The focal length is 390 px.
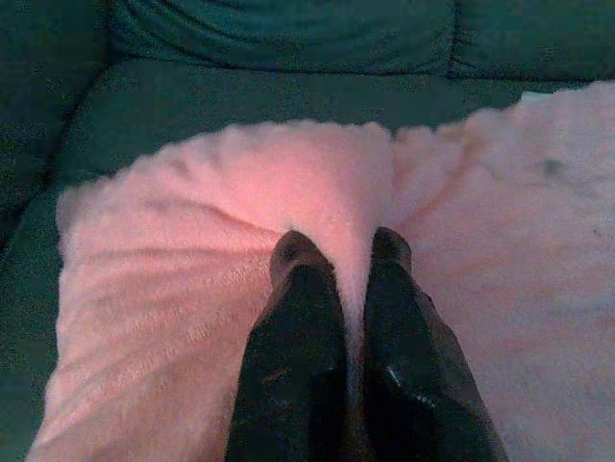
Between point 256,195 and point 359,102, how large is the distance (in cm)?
42.7

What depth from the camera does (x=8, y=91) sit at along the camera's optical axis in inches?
9.93

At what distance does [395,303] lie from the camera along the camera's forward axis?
65 millimetres

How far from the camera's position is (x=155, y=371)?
91 millimetres

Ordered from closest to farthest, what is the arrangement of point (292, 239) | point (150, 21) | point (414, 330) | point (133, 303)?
point (414, 330) < point (292, 239) < point (133, 303) < point (150, 21)

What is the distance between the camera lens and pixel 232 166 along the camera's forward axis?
120 mm

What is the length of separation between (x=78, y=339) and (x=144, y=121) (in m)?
0.324

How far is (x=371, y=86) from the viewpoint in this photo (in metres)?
0.538

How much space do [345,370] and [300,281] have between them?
0.017 m

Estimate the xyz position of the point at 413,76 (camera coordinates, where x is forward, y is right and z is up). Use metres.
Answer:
(0.590, 0.155, 0.236)

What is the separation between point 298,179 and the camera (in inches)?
3.79

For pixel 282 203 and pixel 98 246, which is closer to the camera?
pixel 282 203

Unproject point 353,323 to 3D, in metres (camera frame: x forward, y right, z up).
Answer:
(0.067, 0.007, -0.016)

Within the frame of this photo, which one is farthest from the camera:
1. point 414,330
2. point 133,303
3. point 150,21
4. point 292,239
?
point 150,21

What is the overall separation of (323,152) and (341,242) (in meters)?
0.032

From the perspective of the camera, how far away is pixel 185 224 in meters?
0.126

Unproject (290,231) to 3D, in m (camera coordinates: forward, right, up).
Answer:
(0.092, -0.005, 0.000)

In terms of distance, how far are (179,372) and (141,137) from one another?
32.9cm

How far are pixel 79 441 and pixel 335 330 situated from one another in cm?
6.2

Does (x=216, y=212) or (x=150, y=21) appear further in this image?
(x=150, y=21)

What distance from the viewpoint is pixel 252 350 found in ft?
0.202

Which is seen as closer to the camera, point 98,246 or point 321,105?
point 98,246

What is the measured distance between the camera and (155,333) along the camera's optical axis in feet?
0.334
